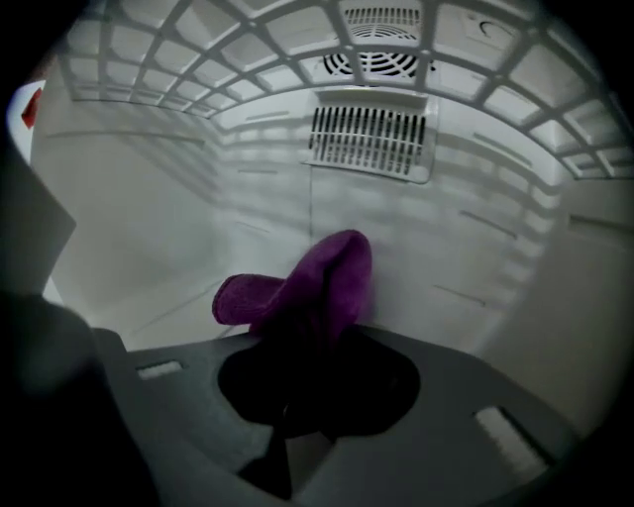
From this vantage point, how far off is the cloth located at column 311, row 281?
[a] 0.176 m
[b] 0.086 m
b
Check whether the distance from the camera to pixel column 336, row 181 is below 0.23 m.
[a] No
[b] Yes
b
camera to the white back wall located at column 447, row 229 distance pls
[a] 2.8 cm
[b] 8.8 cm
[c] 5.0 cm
b
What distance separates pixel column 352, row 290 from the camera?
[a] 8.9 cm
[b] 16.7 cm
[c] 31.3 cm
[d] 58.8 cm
a
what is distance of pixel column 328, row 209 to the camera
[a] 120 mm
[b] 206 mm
a
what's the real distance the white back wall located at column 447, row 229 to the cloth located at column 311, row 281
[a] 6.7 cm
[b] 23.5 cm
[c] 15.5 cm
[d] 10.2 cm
d
